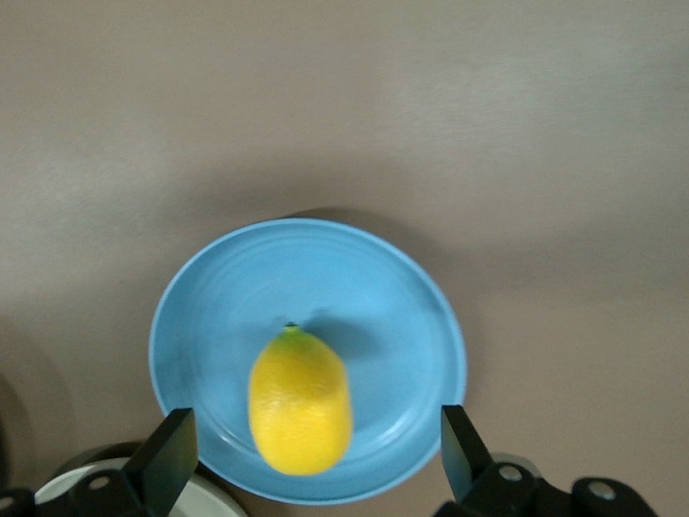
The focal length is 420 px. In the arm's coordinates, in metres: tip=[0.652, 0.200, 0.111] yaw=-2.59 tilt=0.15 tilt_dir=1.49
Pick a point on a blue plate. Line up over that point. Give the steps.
Blue plate: at (328, 277)
Where the gripper would land: (343, 312)
Offset right in the image ≈ -0.009 m
Offset up in the image ≈ 0.024 m
Image right, in the arm's axes = (cos(yaw), sin(yaw)) = (cos(-2.59), sin(-2.59)) = (-0.852, -0.524)
Image up, in the arm's axes = (-sin(yaw), cos(yaw)) = (0.524, -0.852)
Move = offset right * image right + offset up * image up = -0.009 * (-0.852, -0.524) + 0.024 * (0.524, -0.852) = (0.020, -0.016) m
Goal = tip + move = (0.652, 0.200) + (0.020, -0.016) = (0.672, 0.184) m
Length of the move = sqrt(0.020^2 + (-0.016)^2) = 0.026 m
Lined up before the move (within 0.02 m)? 0.026 >= 0.02, so no
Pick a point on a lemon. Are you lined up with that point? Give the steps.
Lemon: at (299, 406)
Where the gripper would land: (343, 312)
Offset right in the image ≈ -0.019 m
Offset up in the image ≈ -0.031 m
Image right, in the arm's axes = (cos(yaw), sin(yaw)) = (cos(-2.59), sin(-2.59)) = (-0.852, -0.524)
Image up, in the arm's axes = (-sin(yaw), cos(yaw)) = (0.524, -0.852)
Move = offset right * image right + offset up * image up = -0.019 * (-0.852, -0.524) + (-0.031) * (0.524, -0.852) = (0.000, 0.036) m
Goal = tip + move = (0.652, 0.200) + (0.000, 0.036) = (0.652, 0.236) m
Length of the move = sqrt(0.000^2 + 0.036^2) = 0.036 m
Lined up (within 0.02 m)? 0.036 >= 0.02, so no
